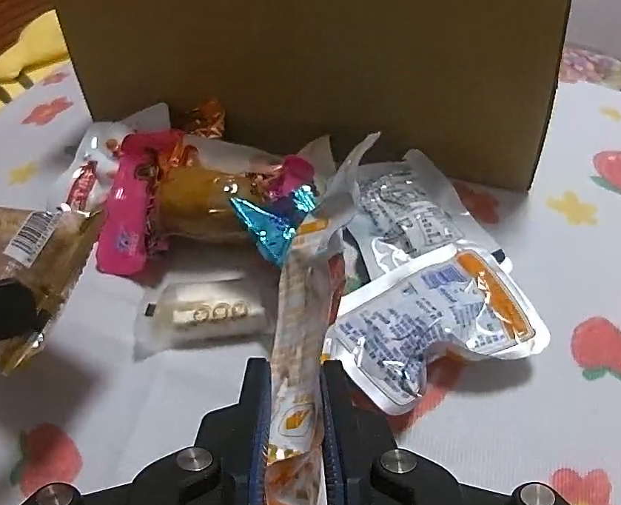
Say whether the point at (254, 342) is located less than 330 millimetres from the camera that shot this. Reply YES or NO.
YES.
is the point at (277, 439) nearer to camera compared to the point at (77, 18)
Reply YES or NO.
YES.
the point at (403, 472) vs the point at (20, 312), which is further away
The point at (20, 312).
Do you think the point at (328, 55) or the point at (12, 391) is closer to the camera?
The point at (12, 391).
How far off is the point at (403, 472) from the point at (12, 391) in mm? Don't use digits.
One hundred eighty millimetres.
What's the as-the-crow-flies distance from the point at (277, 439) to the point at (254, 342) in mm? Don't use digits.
Seventy-nine millimetres.
